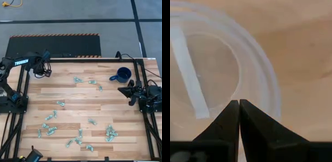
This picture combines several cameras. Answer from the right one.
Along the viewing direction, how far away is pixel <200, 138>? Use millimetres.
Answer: Roughly 60 mm
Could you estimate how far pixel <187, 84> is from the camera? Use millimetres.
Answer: Roughly 152 mm
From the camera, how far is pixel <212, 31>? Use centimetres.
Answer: Roughly 13.5 cm
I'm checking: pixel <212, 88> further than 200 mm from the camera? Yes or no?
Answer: No
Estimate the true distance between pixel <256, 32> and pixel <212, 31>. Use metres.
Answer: Roughly 0.035 m
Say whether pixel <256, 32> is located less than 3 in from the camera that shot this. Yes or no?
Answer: No
